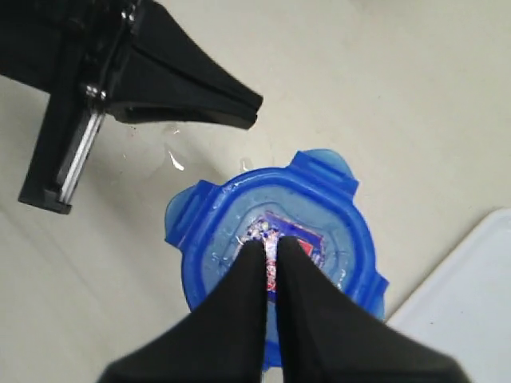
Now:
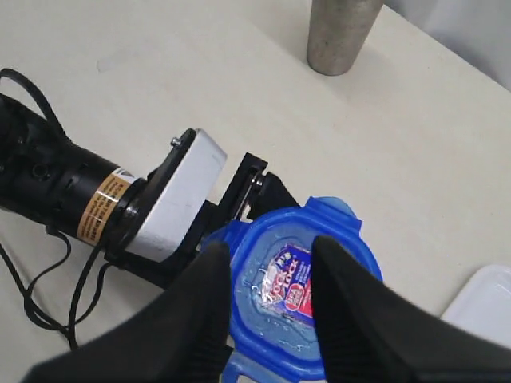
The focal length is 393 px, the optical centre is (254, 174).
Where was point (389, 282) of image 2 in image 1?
[389, 224]
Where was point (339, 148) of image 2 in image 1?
[347, 71]
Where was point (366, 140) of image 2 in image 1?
[379, 63]
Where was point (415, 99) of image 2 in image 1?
[442, 11]
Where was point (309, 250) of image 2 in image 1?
[291, 220]
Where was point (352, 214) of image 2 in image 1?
[348, 172]
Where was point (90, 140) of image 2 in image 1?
hidden
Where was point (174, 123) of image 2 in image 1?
hidden
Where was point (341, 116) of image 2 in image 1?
[352, 33]
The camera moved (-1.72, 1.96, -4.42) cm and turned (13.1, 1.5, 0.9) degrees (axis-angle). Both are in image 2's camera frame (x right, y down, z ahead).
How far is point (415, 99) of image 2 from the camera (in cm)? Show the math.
In image 1: (442, 11)
Lens distortion: small
Without the rotation = (442, 11) rotated by (-13.1, -1.5, -0.9) degrees = (416, 107)
Disparity in y = 107 - 99 = 8 px, too small to triangulate
Estimated depth ≈ 49.2 cm
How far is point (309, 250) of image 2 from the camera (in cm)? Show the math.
In image 1: (291, 220)
Lens distortion: small
Without the rotation = (291, 220) rotated by (-13.1, -1.5, -0.9) degrees = (284, 315)
Disparity in y = 315 - 250 = 65 px
Pixels from centre = 315 - 174 = 141 px
Depth = (focal length * move down - pixels from centre * move ahead) / disparity = (393 * 1.96 - 141 * (-4.42)) / 65 = (770.28 - (-623.22)) / 65 = 1393.5 / 65 = 21.4 cm
